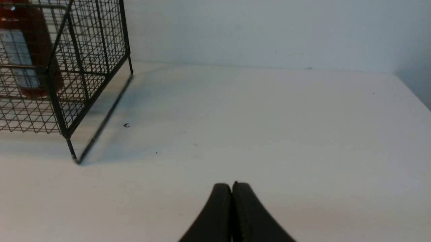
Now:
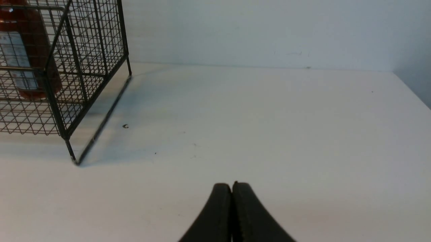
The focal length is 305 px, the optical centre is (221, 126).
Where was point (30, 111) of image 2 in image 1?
[31, 109]
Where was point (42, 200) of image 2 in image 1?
[43, 198]
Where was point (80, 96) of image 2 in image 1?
[81, 95]
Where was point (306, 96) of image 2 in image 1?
[307, 97]
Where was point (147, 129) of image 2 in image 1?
[148, 128]
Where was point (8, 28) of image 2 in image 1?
[10, 26]
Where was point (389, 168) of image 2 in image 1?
[390, 170]
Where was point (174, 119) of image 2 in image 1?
[175, 118]
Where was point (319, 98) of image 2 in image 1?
[320, 99]
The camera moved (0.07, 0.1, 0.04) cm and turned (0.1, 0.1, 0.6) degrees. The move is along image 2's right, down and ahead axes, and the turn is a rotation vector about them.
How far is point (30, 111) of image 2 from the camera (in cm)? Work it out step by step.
Same point in image 1: (31, 109)
Lens distortion: small
With the camera's turn undone = (31, 109) rotated by (-0.1, -0.1, -0.6) degrees = (30, 112)
Shift in y = 112 − 111 = 1 px, too small to triangulate
Depth ≈ 43.1 cm
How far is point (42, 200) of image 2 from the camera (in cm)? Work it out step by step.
Same point in image 1: (43, 198)
Lens distortion: small
With the camera's turn undone = (43, 198) rotated by (-0.1, -0.1, -0.6) degrees = (43, 201)
Shift in x = 43 − 42 = 1 px, too small to triangulate
Depth ≈ 30.8 cm
